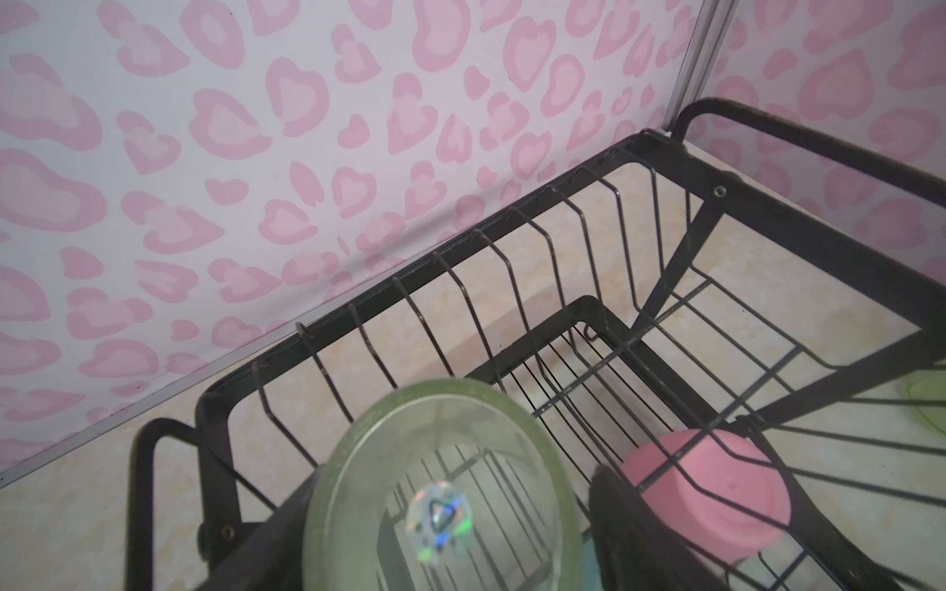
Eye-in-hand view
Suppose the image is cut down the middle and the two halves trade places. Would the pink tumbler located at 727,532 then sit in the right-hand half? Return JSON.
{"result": "no"}

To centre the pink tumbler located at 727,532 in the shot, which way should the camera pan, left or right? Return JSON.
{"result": "right"}

